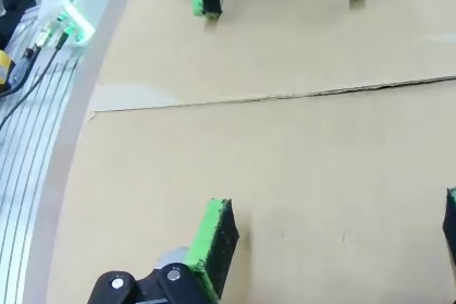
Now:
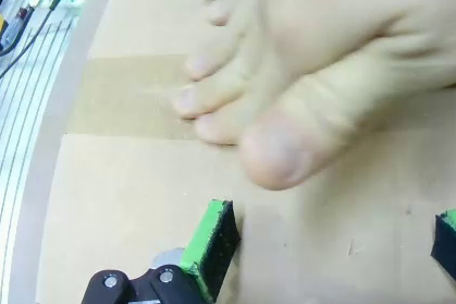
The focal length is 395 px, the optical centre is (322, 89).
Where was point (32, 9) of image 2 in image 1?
[38, 48]
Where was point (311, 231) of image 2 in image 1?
[311, 228]
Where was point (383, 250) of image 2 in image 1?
[380, 241]
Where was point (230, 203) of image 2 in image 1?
[229, 201]
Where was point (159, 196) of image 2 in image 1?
[167, 204]
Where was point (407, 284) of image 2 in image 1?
[405, 273]
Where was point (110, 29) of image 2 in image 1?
[117, 56]
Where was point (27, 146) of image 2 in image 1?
[37, 182]
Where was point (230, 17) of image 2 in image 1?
[229, 39]
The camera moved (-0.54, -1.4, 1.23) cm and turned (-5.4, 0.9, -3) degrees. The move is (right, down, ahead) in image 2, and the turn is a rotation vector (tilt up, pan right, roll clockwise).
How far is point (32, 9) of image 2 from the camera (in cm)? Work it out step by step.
Match in image 1: (38, 48)
Lens distortion: too large to triangulate
Depth ≈ 59.4 cm
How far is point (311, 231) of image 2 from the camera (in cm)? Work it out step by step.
Match in image 1: (311, 228)
Lens distortion: too large to triangulate
Depth ≈ 14.8 cm
